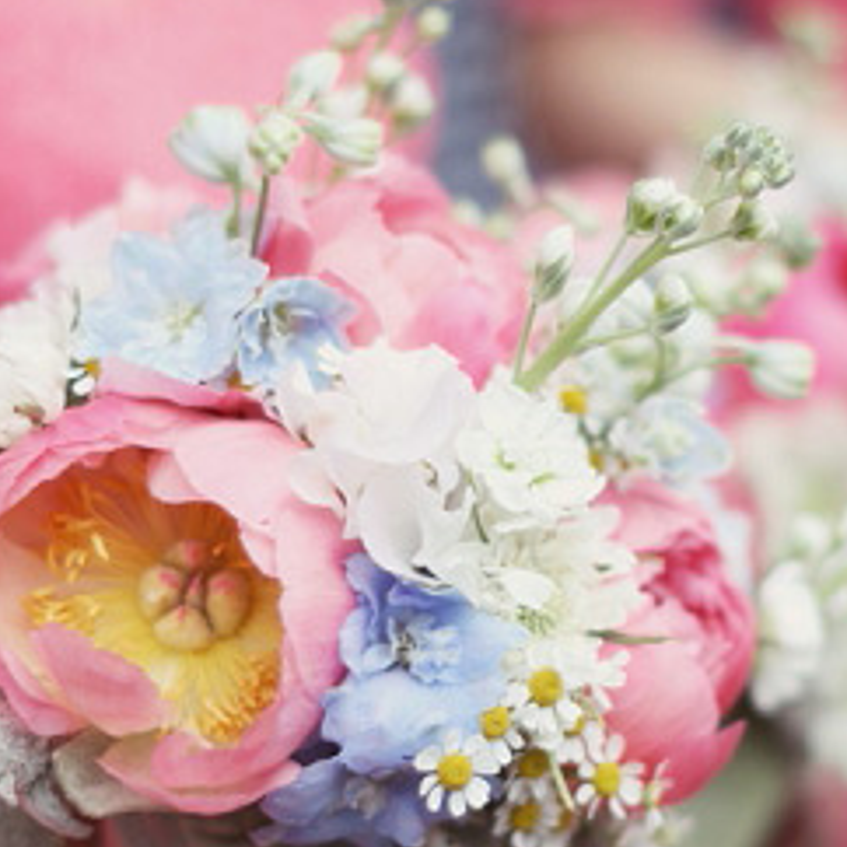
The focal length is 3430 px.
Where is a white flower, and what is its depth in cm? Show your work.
Location: (386, 449)
Opposite edges: (362, 348), (418, 579)
Apparent size = √((418 - 362)² + (579 - 348)²) = 238 px
Physical size ≈ 5.9 cm
Depth = focal length × physical size / apparent size = 3430 × 5.9 / 238 = 85.0 cm
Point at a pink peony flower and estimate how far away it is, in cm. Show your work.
Location: (155, 589)
Opposite edges: (57, 421), (271, 789)
Apparent size = √((271 - 57)² + (789 - 421)²) = 426 px
Physical size ≈ 10.6 cm
Depth = focal length × physical size / apparent size = 3430 × 10.6 / 426 = 85.3 cm
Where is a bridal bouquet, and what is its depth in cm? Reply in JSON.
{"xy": [306, 600], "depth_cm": 84.4}
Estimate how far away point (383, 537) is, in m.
0.852
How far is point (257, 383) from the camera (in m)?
0.872
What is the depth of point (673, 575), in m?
0.915
